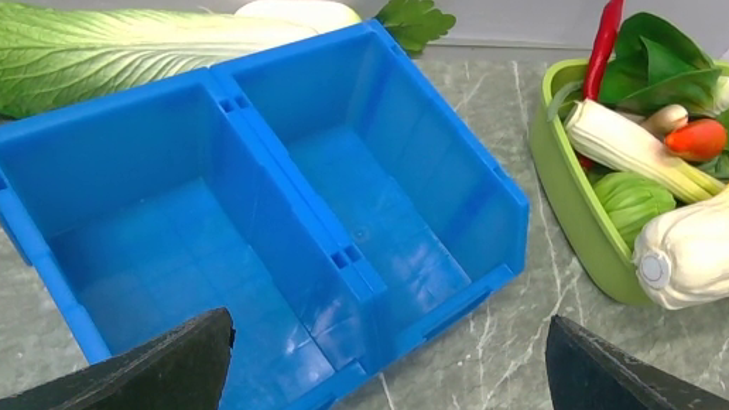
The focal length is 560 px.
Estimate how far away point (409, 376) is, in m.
0.447
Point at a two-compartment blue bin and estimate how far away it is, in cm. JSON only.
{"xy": [300, 187], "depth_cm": 36.4}
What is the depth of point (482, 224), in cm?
45.7
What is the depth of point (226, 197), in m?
0.441
